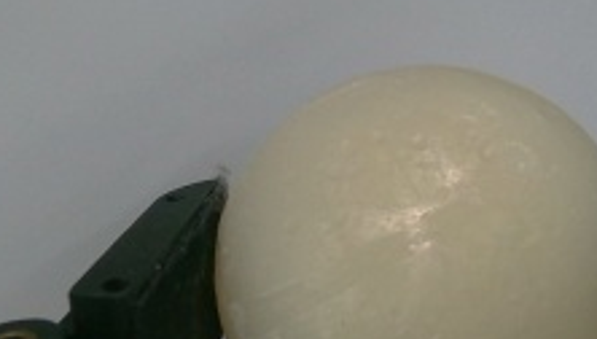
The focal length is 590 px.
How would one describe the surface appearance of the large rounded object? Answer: Its surface is mottled and slightly glossy, with irregular bright highlights near the middle.
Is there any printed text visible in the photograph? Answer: No, there is no printed text visible in the photograph.
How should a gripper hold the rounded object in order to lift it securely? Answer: The gripper should hold it on opposite sides around its widest part with steady, moderate pressure, so that it does not slip or roll away.
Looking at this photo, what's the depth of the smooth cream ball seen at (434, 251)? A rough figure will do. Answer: about 72mm
